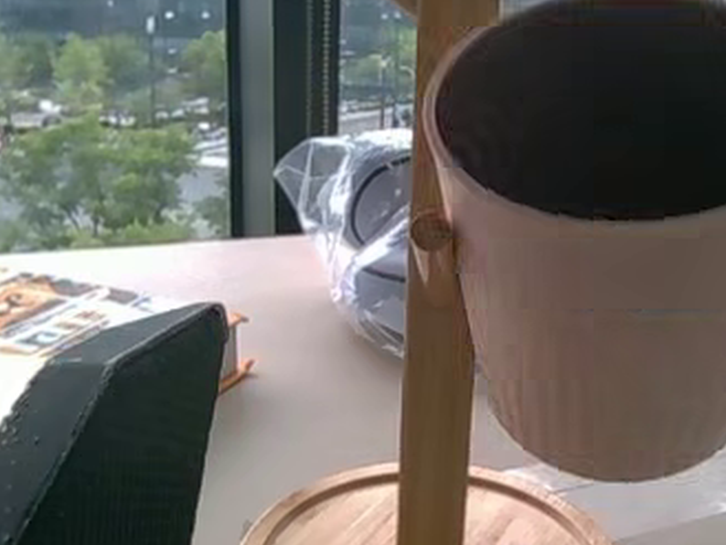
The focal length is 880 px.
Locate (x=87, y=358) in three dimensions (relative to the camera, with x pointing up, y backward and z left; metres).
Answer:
(-0.007, -0.078, 0.023)

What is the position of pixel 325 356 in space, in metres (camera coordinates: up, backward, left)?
(-0.044, -0.465, 0.019)

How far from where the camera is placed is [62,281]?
0.506 metres

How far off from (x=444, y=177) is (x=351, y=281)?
1.115 ft

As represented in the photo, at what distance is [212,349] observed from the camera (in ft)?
0.311

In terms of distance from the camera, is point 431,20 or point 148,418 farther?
point 431,20

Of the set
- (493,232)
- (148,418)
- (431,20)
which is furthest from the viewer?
(431,20)

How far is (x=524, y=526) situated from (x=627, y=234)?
0.584 ft

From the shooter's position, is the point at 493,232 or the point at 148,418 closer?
the point at 148,418

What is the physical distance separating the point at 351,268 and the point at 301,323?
0.143 feet

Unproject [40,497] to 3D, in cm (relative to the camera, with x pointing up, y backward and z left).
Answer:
(-1.6, -6.5, 2.3)

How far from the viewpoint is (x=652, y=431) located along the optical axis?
0.574 feet

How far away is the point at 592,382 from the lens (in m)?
0.165

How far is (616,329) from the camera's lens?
15.2 centimetres

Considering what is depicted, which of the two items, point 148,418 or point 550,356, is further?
point 550,356

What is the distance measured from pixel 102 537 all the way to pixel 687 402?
0.418 ft

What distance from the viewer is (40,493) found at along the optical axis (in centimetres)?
6.5

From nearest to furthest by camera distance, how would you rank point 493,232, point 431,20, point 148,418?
point 148,418, point 493,232, point 431,20

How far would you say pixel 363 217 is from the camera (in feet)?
1.767

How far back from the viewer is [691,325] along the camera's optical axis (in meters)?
0.150

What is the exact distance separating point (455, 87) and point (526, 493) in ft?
0.552

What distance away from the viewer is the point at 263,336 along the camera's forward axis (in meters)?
0.496

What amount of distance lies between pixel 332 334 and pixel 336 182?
0.121 metres
